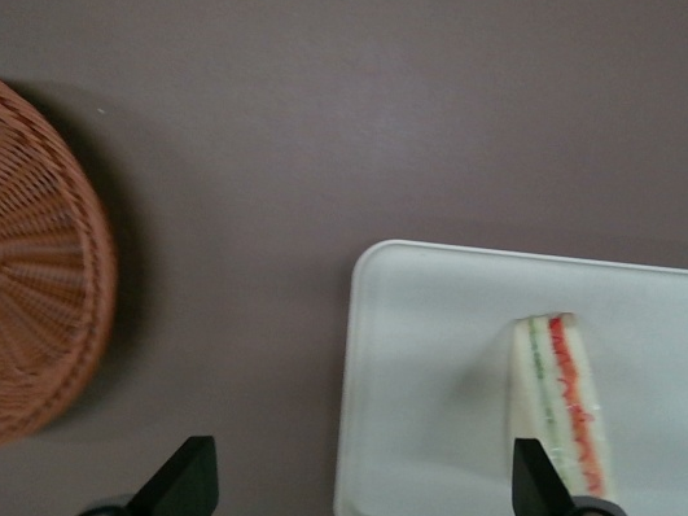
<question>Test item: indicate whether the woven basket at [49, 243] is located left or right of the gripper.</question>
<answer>Looks like left.</answer>
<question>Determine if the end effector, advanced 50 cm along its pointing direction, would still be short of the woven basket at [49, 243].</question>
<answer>Nope.</answer>
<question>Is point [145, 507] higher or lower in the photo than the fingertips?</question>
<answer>In the photo, point [145, 507] appears lower than the fingertips.</answer>
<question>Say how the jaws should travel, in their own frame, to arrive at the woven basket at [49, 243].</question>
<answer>Move 26.2 cm left, 4.5 cm up and 23.5 cm forward.</answer>
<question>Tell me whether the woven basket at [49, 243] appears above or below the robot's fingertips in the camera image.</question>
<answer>The woven basket at [49, 243] appears above the robot's fingertips in the camera image.</answer>
